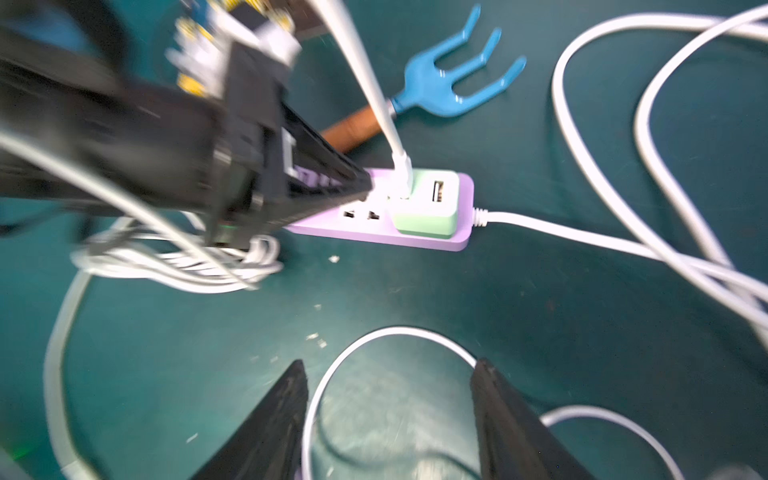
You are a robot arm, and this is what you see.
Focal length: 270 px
Query: In the image, does the purple plastic power strip appear to the left of the gripper?
Result: Yes.
Query: Where the wooden handle at (x=358, y=127) currently is, that's where the purple plastic power strip at (x=329, y=224) should go; what's the move in the camera's left/right, up/down and forward/back directions?
Result: 2.0 cm to the right, 8.0 cm up and 3.2 cm forward.
